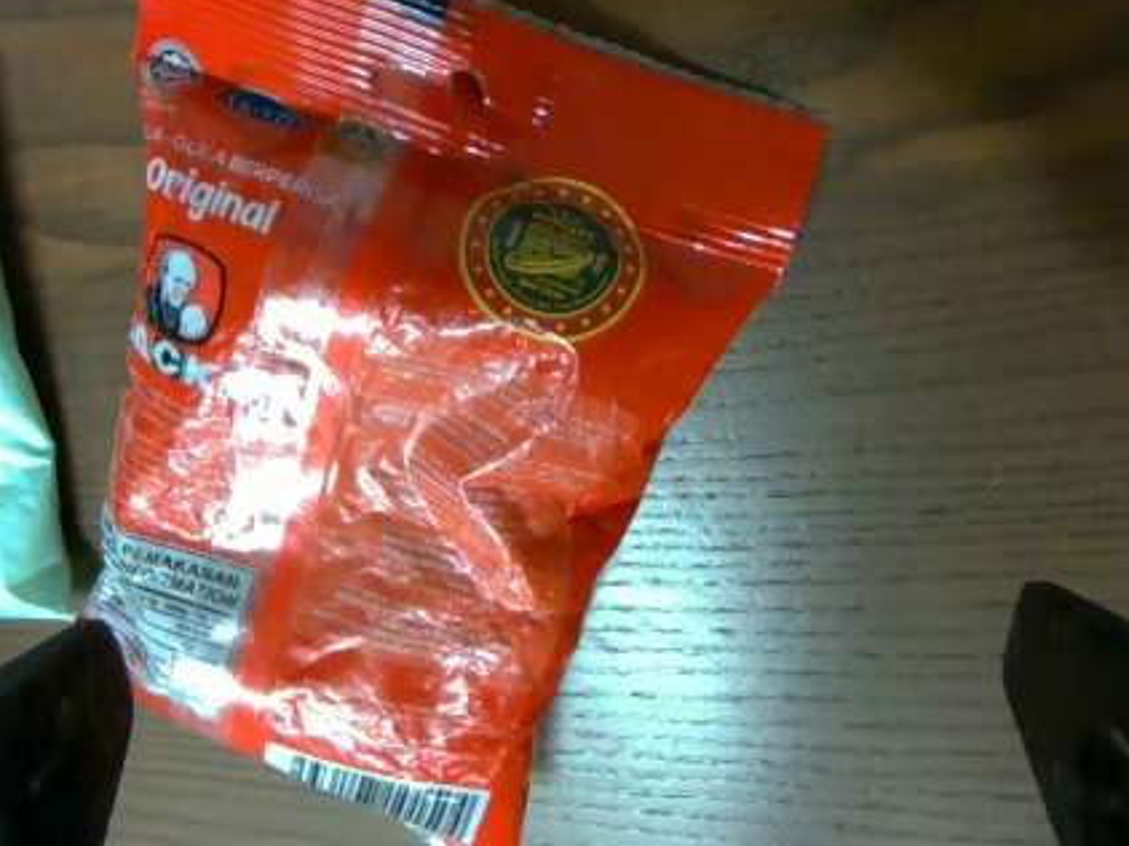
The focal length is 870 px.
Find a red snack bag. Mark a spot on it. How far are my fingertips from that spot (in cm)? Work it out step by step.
Where the fingertips would meet: pixel (544, 679), depth: about 9.5 cm
Red snack bag: pixel (480, 212), depth: about 13.6 cm
Forward = object depth - fingertip depth = 13.6 - 9.5 = 4.1 cm
Right of the fingertips: about -1.0 cm
Down from the fingertips: about -5.8 cm
Distance = sqrt(forward^2 + right^2 + down^2) = sqrt(4.1^2 + (-1.0)^2 + (-5.8)^2) = 7.2 cm
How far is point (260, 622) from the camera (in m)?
0.156
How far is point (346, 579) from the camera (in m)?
0.153
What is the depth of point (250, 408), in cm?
14.3
